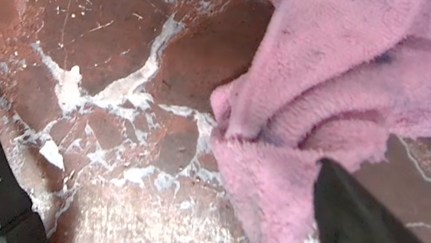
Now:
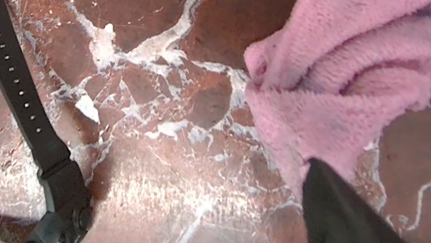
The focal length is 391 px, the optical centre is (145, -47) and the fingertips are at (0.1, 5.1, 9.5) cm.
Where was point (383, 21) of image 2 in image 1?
[341, 70]
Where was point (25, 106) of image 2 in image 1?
out of view
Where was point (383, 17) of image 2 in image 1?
[342, 66]
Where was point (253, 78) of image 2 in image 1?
[219, 122]
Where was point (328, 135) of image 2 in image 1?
[287, 191]
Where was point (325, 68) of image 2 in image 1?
[284, 119]
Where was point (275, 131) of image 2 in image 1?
[237, 183]
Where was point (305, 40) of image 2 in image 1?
[265, 91]
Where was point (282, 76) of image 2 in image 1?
[243, 126]
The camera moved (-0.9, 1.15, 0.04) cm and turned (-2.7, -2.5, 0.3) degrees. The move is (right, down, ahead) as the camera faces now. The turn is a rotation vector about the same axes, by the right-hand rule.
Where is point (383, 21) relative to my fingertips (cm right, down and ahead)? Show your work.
Match in image 1: (341, 70)
Lens distortion: small, but non-square pixels can throw off triangulation
Estimated depth ≈ 16.1 cm
Right of the camera ≈ 9.8 cm
Down from the camera ≈ 2.6 cm
Offset = (right, down, depth) − fingertips = (9.8, 2.6, 16.1) − (0.1, 5.1, 9.5) = (9.7, -2.5, 6.6) cm
Between the fingers? no
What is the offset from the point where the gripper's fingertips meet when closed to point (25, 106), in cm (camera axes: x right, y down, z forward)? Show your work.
Match in image 1: out of view, so can't triangulate
Estimated depth ≈ 20.5 cm
Right of the camera ≈ -6.3 cm
Down from the camera ≈ 7.4 cm
Offset = (right, down, depth) − fingertips = (-6.3, 7.4, 20.5) − (0.1, 5.1, 9.5) = (-6.4, 2.3, 11.0) cm
Between the fingers? no
